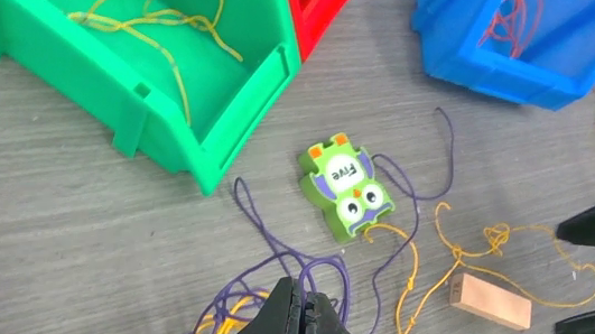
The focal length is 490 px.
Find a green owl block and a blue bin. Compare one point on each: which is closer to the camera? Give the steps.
Green owl block: at (341, 186), depth ≈ 34.1 cm
Blue bin: at (587, 24), depth ≈ 42.9 cm
Depths: 34.1 < 42.9
Closer: green owl block
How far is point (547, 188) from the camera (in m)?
0.47
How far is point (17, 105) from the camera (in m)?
0.28
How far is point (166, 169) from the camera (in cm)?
30.8
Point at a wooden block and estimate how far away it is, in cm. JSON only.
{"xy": [479, 297], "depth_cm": 38.1}
